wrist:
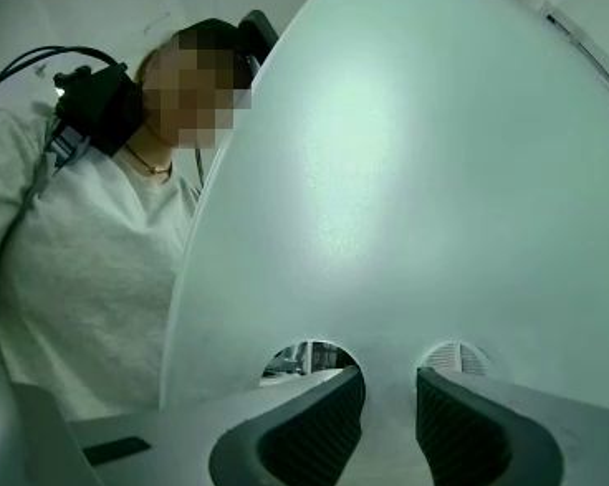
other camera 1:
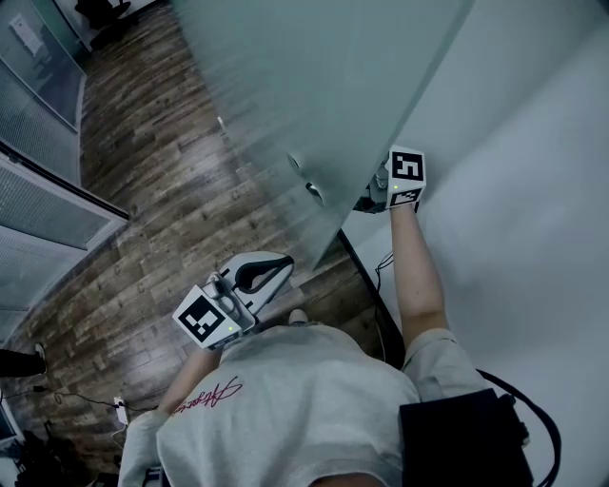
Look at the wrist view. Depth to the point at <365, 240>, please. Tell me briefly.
I'd estimate 11.2 centimeters.
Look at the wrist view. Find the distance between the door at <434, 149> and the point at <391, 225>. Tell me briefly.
Around 4.9 centimeters, point to point.
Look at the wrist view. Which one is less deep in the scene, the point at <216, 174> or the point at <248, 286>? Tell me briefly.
It's the point at <248, 286>.
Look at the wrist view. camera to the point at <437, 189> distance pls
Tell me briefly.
Roughly 10.7 centimeters.
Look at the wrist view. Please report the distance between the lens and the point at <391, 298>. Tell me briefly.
Around 10.3 centimeters.
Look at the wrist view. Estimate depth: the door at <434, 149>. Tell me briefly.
I'd estimate 11.2 centimeters.
